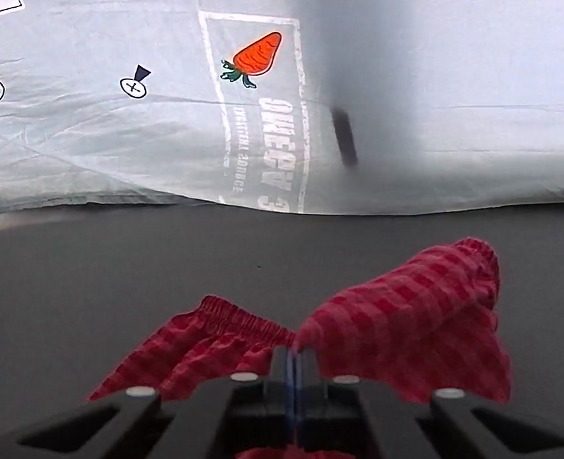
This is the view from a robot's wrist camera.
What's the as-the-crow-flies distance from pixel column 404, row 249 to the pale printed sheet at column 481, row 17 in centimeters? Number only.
20.2
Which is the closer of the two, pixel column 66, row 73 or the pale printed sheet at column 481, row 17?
pale printed sheet at column 481, row 17
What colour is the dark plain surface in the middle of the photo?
Dark grey
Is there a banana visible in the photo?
No
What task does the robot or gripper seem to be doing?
Handling or folding clothing
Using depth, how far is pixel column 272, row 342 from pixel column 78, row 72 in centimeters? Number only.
32.9
